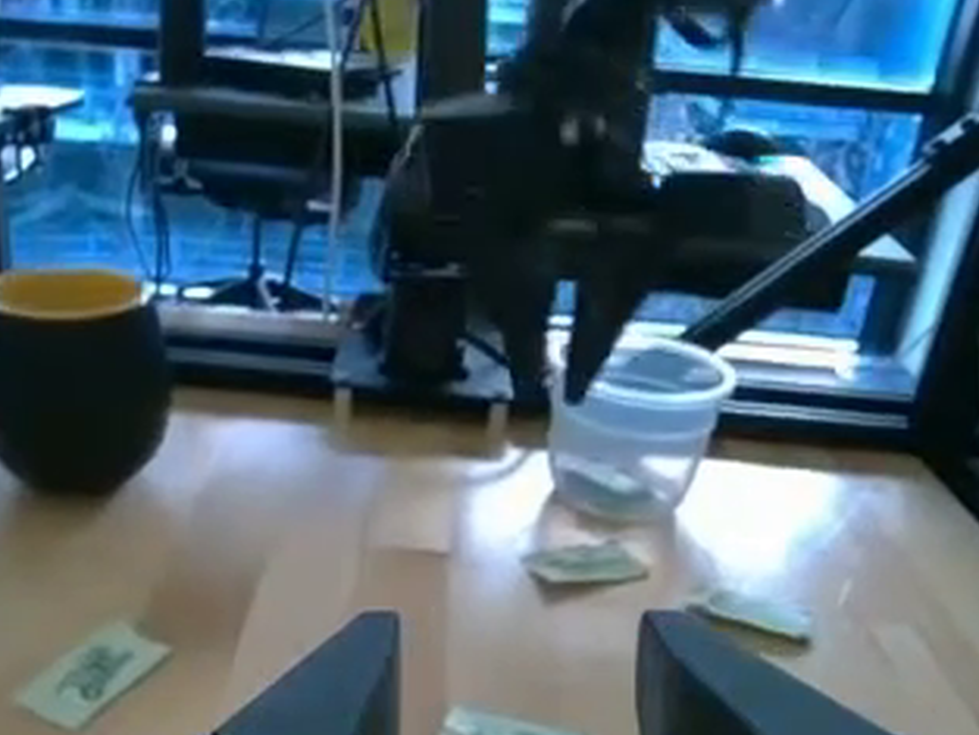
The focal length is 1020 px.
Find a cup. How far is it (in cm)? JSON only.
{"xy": [67, 326], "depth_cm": 50.7}
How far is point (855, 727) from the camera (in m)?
0.08
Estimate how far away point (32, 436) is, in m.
0.52
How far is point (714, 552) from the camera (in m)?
0.56
